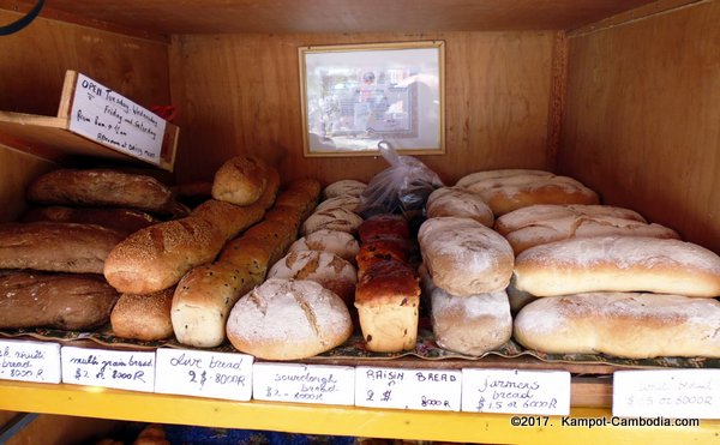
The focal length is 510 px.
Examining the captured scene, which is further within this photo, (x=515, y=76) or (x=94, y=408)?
(x=515, y=76)

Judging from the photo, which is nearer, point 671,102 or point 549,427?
point 549,427

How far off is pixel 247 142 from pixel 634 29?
143 cm

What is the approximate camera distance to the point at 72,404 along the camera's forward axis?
1.11m

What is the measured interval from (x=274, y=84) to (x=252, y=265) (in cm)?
98

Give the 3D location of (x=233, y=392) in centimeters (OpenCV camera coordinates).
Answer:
(-26, 35, 104)

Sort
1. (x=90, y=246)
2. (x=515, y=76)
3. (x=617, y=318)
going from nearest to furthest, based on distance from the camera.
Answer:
(x=617, y=318) < (x=90, y=246) < (x=515, y=76)

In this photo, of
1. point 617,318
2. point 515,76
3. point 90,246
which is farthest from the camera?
point 515,76

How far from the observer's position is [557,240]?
1.25 meters

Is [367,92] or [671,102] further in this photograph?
[367,92]

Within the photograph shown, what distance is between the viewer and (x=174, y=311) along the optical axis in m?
1.06

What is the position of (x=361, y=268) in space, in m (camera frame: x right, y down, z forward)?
(0.00, 0.11, 1.24)

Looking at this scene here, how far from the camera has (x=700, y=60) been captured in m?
1.14

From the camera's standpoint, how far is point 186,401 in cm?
105

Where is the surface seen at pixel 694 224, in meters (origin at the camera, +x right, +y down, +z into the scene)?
(0.79, 0.01, 1.20)

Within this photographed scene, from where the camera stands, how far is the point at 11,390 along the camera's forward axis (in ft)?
3.70

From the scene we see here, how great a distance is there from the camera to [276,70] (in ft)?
6.56

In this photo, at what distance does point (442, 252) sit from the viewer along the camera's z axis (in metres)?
1.07

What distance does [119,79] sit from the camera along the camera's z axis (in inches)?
68.3

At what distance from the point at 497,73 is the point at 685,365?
51.4 inches

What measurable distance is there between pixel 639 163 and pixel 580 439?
821 millimetres

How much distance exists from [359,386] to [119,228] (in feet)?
2.50

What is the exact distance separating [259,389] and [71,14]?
1.25 metres
